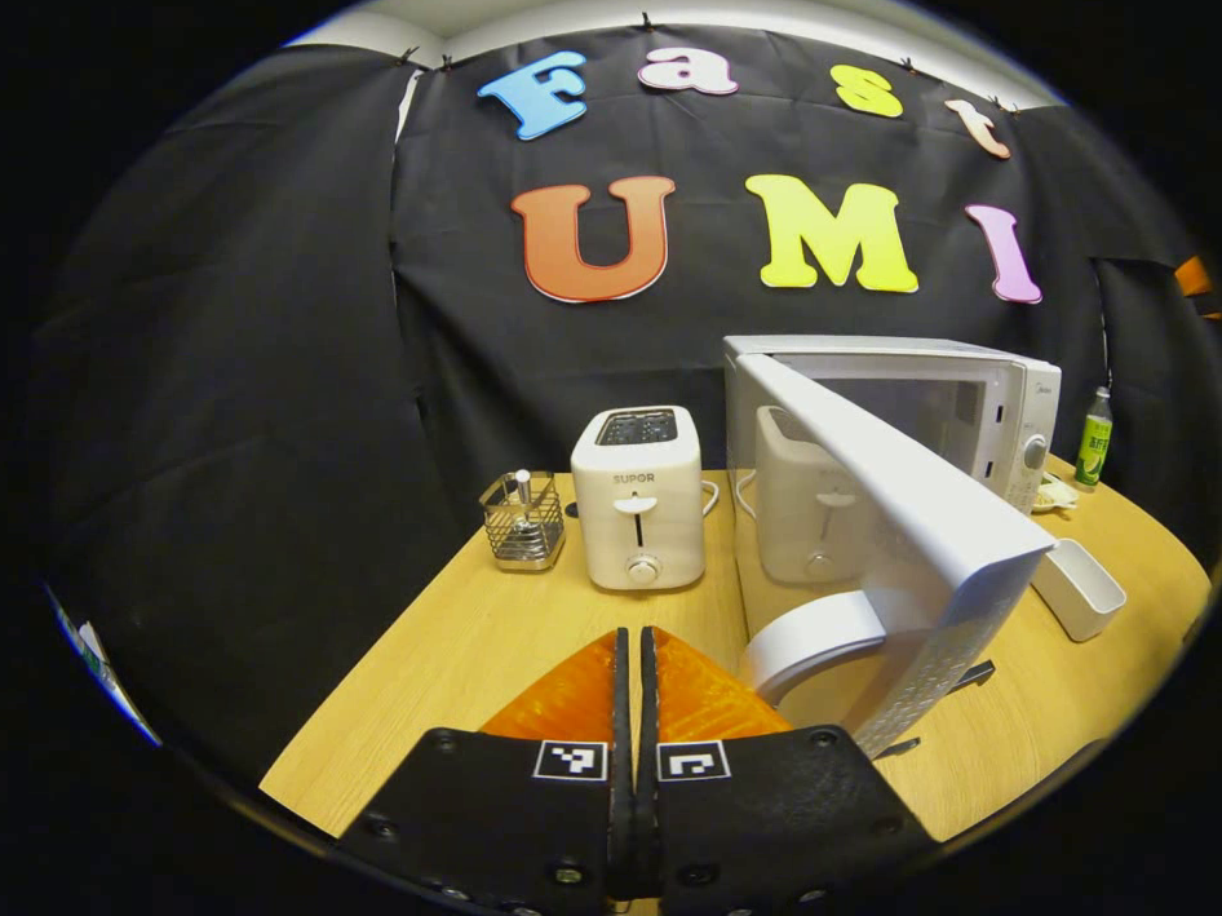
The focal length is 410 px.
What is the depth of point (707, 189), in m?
0.61
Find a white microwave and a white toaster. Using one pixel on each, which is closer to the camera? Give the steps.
White microwave: pixel (966, 397), depth ~ 37.4 cm
White toaster: pixel (633, 461), depth ~ 33.4 cm
Comparison: 33.4 < 37.4
Answer: white toaster
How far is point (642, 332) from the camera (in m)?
0.69
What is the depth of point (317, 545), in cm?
51.1
